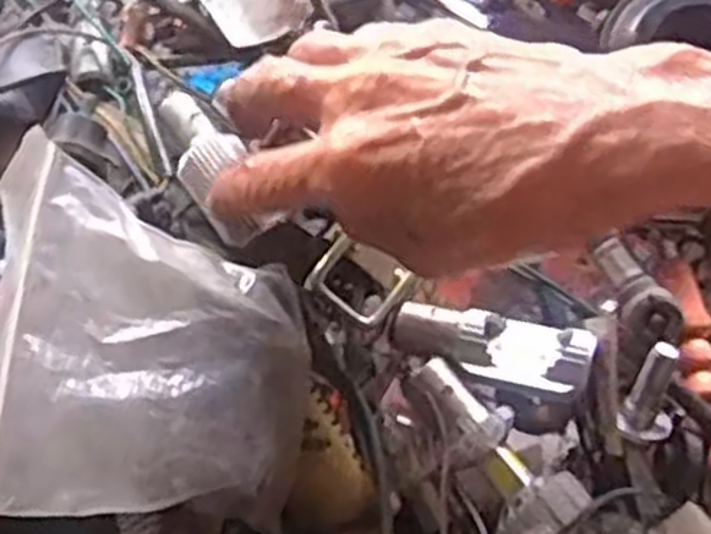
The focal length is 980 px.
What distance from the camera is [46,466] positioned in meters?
0.25

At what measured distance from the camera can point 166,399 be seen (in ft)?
0.91

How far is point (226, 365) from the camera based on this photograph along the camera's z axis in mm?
293

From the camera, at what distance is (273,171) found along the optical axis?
30.9 centimetres

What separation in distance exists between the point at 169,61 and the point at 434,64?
158 millimetres

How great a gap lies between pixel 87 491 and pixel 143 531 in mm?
39

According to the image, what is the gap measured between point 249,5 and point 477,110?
0.15m

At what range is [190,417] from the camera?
0.28m

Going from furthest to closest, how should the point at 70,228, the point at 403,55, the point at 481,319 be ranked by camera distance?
the point at 481,319, the point at 403,55, the point at 70,228

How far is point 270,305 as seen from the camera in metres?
0.32

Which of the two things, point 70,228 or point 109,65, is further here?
point 109,65

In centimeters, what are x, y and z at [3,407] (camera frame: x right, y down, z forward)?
(-8.8, 3.5, 24.4)

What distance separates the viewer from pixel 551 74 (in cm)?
28.5

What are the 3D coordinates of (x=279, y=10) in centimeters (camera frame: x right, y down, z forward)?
(-3.1, -10.3, 39.8)

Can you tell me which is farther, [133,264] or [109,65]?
[109,65]

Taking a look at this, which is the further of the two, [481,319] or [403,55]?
[481,319]

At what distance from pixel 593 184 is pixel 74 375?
0.495 ft

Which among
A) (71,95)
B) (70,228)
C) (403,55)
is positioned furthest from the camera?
(71,95)

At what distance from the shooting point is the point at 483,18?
0.42 m

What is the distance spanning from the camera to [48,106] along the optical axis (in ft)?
1.29

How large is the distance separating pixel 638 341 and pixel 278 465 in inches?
5.27

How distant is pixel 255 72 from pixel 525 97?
0.307ft

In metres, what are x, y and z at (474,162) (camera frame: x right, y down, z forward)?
(0.034, -0.030, 0.280)
